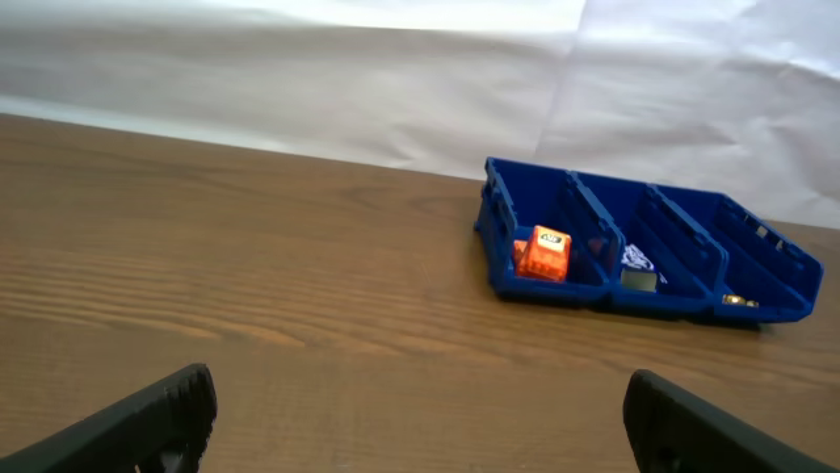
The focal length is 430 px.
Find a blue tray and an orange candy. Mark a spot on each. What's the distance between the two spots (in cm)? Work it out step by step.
Blue tray: pixel (718, 255), depth: about 38.1 cm
Orange candy: pixel (544, 263), depth: about 38.5 cm
Gap across the image: about 15.7 cm
Depth gap = 38.5 - 38.1 = 0.4 cm
Total distance = sqrt(gap across the image^2 + depth gap^2) = sqrt(15.7^2 + 0.4^2) = 15.7 cm
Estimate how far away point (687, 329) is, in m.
0.406
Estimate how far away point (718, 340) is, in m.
0.398
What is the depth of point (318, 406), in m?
0.276
